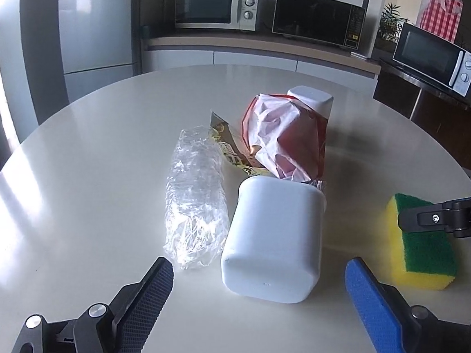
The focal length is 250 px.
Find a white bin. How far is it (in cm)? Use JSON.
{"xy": [272, 251], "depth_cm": 12.4}
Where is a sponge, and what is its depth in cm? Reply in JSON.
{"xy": [424, 262], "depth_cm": 16.2}
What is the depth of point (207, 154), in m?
0.216
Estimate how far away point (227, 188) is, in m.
0.239
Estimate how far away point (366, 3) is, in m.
1.094
